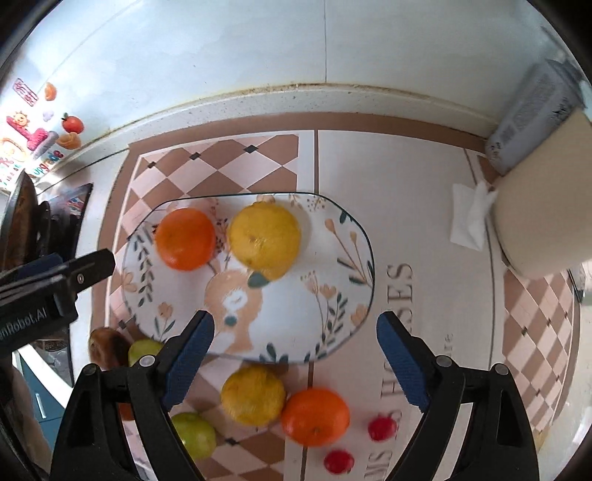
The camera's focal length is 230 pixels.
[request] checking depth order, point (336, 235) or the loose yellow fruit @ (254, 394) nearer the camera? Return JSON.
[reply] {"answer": "loose yellow fruit @ (254, 394)"}
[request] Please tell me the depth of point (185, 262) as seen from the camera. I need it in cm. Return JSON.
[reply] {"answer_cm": 19.6}
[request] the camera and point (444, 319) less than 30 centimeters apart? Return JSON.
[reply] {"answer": true}
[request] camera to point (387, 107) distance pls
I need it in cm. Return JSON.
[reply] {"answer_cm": 25.1}
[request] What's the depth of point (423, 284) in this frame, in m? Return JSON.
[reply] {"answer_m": 0.214}
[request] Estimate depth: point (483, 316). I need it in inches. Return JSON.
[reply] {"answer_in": 7.7}
